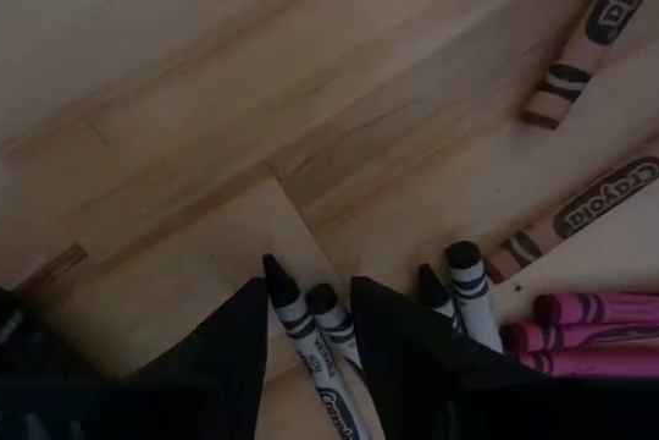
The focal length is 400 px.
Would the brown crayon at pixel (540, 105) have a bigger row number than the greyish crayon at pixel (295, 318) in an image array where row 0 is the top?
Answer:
No.
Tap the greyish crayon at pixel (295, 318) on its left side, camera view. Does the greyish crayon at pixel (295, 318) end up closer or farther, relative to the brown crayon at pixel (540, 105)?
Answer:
Closer.
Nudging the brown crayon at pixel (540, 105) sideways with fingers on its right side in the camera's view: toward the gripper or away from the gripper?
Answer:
Toward the gripper.
